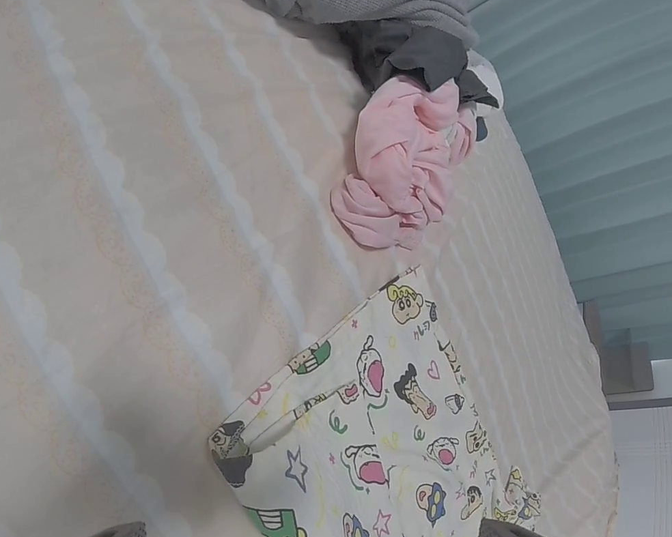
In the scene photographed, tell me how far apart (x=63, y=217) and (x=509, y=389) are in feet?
1.99

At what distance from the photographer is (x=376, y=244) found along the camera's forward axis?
342 mm

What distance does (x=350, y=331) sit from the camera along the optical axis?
28.9 cm

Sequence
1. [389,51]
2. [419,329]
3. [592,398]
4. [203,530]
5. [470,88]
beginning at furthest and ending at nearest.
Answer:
[592,398] → [470,88] → [389,51] → [419,329] → [203,530]

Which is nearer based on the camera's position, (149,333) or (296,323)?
(149,333)

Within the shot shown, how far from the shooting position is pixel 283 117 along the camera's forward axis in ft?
1.05

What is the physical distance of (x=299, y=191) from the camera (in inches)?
11.99

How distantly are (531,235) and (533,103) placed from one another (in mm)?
703

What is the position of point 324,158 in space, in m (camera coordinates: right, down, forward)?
(-0.011, -0.106, 0.342)

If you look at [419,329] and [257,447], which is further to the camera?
[419,329]

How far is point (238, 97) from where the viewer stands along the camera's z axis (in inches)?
11.36

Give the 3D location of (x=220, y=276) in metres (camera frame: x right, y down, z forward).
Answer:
(-0.075, 0.004, 0.226)

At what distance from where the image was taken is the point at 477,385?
0.44m

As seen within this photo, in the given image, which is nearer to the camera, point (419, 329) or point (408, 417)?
point (408, 417)

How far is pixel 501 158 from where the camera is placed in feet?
2.93

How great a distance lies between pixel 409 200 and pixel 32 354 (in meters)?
0.33

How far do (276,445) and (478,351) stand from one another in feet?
1.22

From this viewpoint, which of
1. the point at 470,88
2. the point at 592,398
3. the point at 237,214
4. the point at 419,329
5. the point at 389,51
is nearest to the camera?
the point at 237,214

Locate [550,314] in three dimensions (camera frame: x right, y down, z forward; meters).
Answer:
(0.569, 0.099, 0.862)

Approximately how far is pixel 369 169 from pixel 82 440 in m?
0.30

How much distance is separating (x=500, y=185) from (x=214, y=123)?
71.3 centimetres

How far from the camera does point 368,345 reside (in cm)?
30.2

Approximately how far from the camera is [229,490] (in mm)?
178
